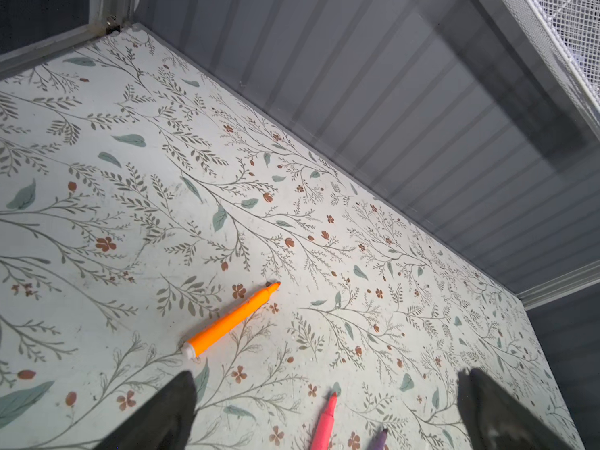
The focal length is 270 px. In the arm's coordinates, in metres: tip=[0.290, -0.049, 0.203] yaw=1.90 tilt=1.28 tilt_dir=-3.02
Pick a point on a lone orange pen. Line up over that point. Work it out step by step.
Lone orange pen: pixel (230, 320)
Where the gripper would land: (184, 449)
Offset right in the picture: about 0.008 m
Offset up in the picture: about 0.094 m
Picture right, in the arm's axes = (cos(yaw), sin(yaw)) = (cos(1.90), sin(1.90)) = (-0.323, 0.946)
Picture up, in the arm's axes = (-sin(yaw), cos(yaw)) = (-0.946, -0.323)
Move = offset right * picture right + offset up * picture up = 0.008 * (-0.323, 0.946) + 0.094 * (-0.946, -0.323) = (-0.092, -0.023) m
Target = tip + move = (0.290, -0.049) + (-0.092, -0.023) = (0.198, -0.072) m
Length of the move = sqrt((-0.092)^2 + (-0.023)^2) = 0.095 m
Already lined up (within 0.02 m)? 0.095 >= 0.02, so no
